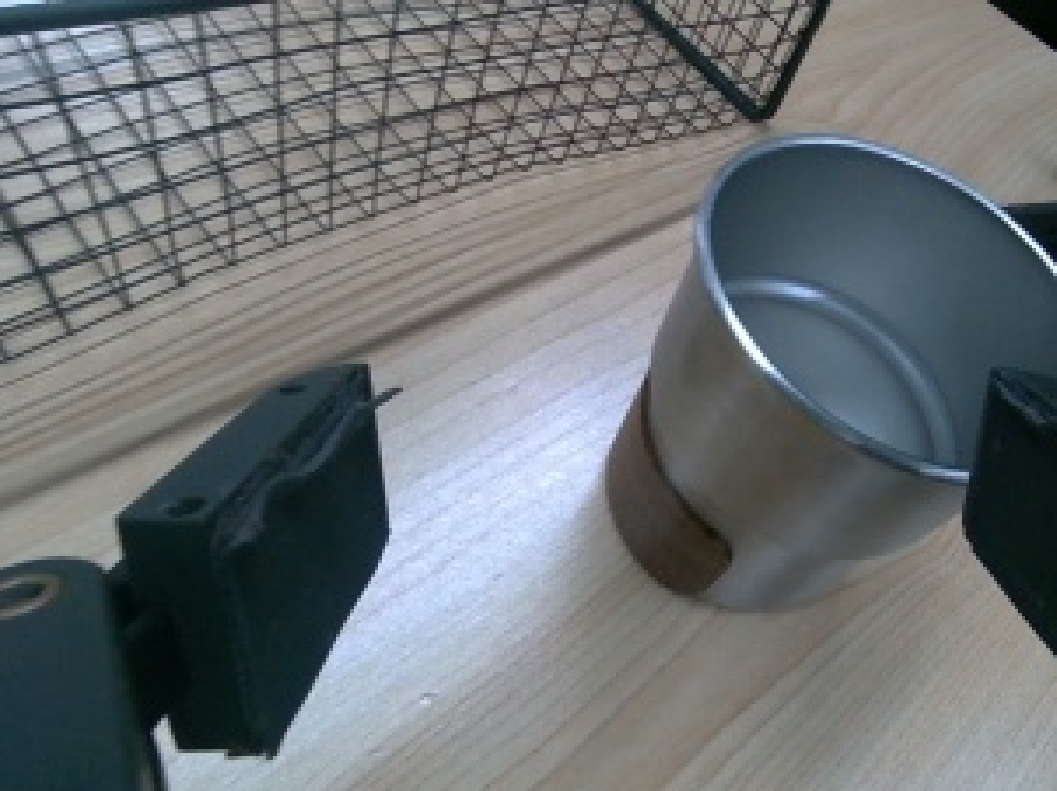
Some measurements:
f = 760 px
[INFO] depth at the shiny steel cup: 7.1 inches
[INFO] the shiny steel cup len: 4.2 inches
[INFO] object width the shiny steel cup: 2.5 inches
